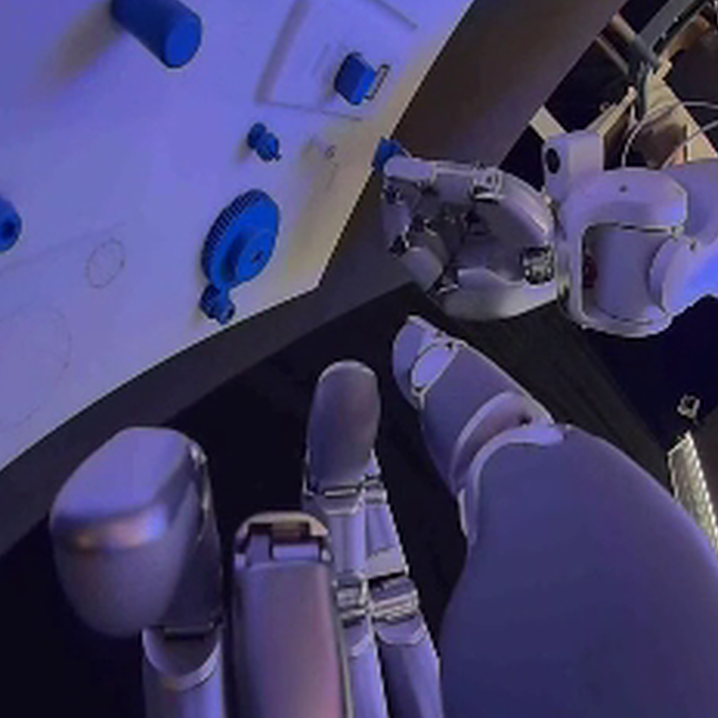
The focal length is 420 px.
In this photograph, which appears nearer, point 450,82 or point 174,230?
point 174,230

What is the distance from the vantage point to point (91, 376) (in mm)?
243

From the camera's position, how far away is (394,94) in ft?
1.062

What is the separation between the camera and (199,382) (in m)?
0.383

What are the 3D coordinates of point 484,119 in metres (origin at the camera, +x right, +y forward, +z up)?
(0.146, 0.508, 0.255)

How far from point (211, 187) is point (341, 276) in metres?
0.280

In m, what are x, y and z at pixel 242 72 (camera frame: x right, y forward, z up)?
(-0.063, 0.207, 0.120)

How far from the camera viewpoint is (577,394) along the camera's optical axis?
207.6 centimetres

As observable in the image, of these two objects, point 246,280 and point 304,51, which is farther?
point 246,280

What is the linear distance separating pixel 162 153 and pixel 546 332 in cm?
230.6

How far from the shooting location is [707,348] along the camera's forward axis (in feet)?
6.950

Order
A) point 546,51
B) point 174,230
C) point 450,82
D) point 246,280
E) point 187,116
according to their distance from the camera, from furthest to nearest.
point 546,51 → point 450,82 → point 246,280 → point 174,230 → point 187,116

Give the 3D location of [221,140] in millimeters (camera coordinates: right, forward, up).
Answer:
(-78, 228, 99)

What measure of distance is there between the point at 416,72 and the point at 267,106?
0.467 feet

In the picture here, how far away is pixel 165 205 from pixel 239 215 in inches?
2.07

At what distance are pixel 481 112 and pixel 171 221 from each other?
1.304 ft

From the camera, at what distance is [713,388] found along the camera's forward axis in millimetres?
2113

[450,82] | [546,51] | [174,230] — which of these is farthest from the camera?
[546,51]

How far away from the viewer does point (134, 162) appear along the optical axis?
0.188m

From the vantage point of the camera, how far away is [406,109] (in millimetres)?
362

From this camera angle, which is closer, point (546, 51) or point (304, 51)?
point (304, 51)

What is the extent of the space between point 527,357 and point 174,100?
200.6cm

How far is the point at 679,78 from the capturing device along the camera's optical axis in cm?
103.8
